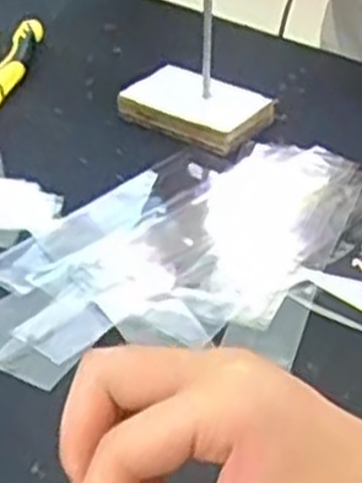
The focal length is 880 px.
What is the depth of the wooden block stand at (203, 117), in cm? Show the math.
Edge pixels: (128, 85), (262, 131)
True size ≈ 10.7 cm
Size in pixels = √((262 − 128)² + (131 − 85)²) = 142 px
Depth = focal length × true size / size in pixels = 880 × 10.7 / 142 = 66.3 cm
